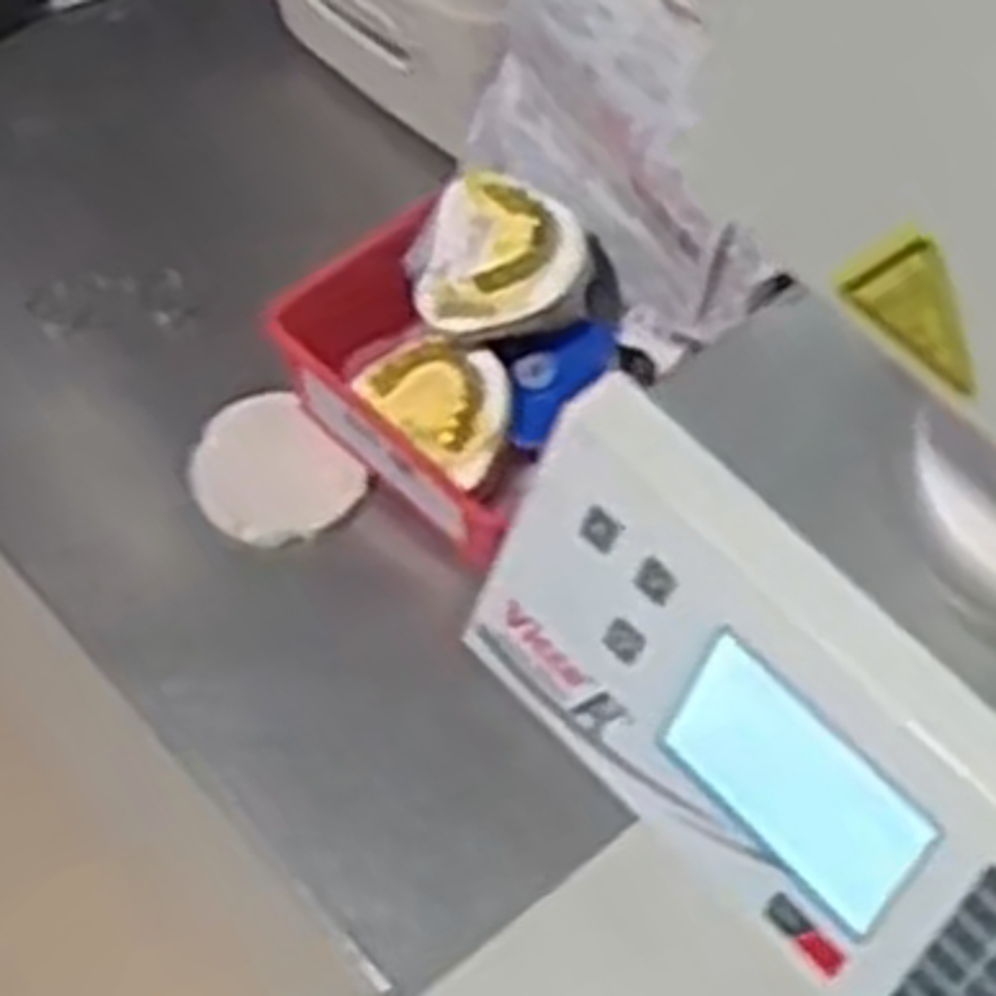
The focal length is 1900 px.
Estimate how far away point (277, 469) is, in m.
0.849
